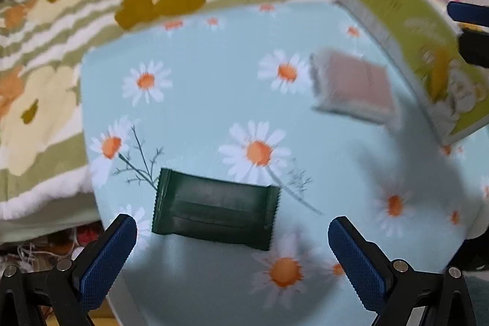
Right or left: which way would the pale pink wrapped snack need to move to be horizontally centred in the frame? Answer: Left
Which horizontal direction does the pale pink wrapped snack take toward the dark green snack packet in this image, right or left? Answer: Left
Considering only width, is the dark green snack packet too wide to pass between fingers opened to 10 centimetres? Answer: No
